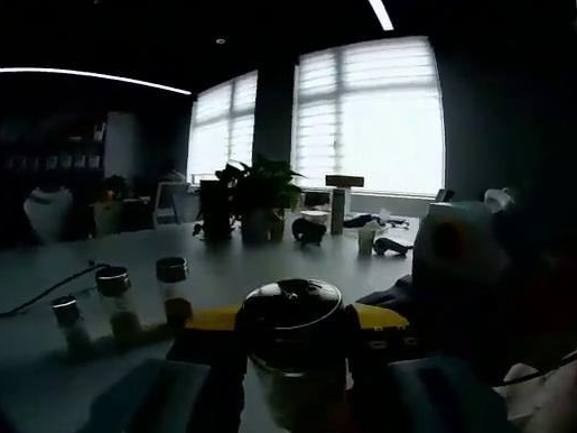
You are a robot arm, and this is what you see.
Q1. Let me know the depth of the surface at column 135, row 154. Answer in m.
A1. Roughly 4.006 meters from the viewpoint.

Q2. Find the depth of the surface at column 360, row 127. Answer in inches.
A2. That's 88.6 inches.

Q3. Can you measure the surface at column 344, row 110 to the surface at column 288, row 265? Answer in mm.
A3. Best guess: 2151 millimeters.

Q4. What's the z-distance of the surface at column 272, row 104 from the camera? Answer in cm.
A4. The camera is 274.3 centimeters from the surface at column 272, row 104.

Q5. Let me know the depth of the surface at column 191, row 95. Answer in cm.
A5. The depth is 378.9 centimeters.

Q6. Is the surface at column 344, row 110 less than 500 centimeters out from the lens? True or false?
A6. True

